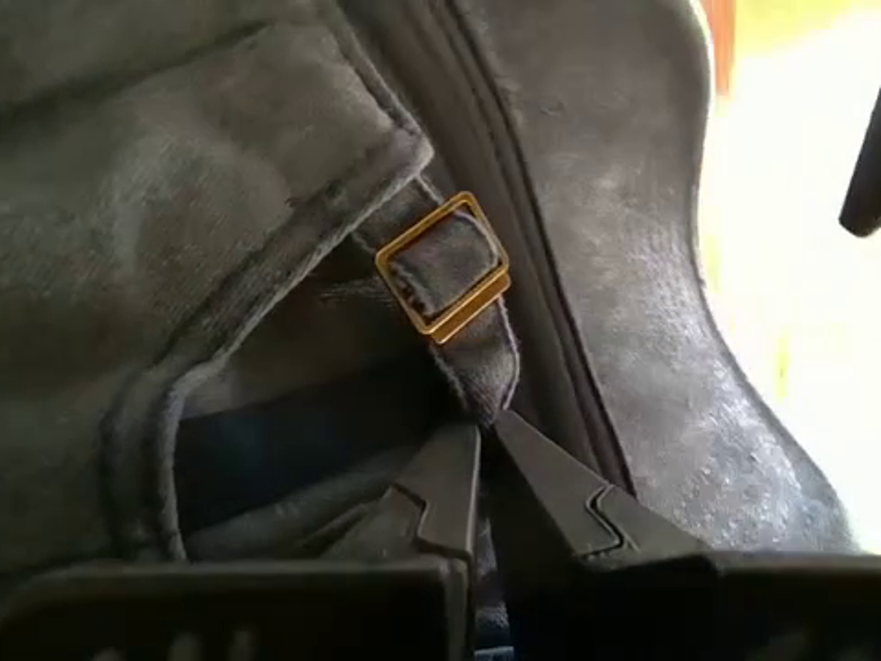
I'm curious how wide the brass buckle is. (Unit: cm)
around 2.1cm

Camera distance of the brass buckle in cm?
around 10.0cm

